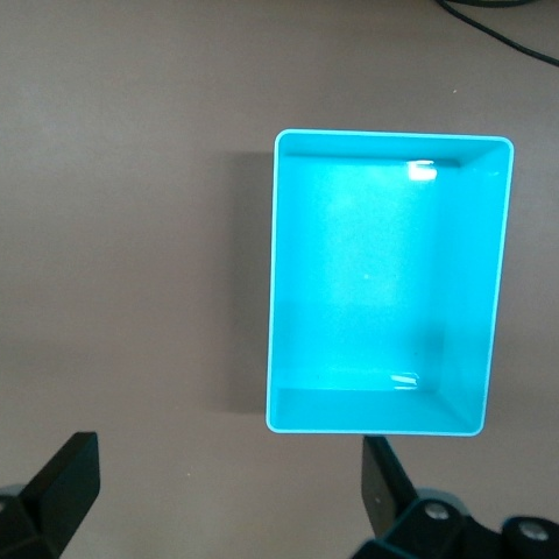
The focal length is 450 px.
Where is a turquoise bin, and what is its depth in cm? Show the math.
Location: (390, 220)
Edges: (271, 280), (498, 288)
Size in the image = sqrt((498 - 271)^2 + (288 - 280)^2) = 227 px
Physical size: about 25.1 cm
Depth = focal length * physical size / size in the image = 450 * 25.1 / 227 = 49.8 cm
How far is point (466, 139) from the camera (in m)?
0.437
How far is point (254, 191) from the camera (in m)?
0.537
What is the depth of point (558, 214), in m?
0.543
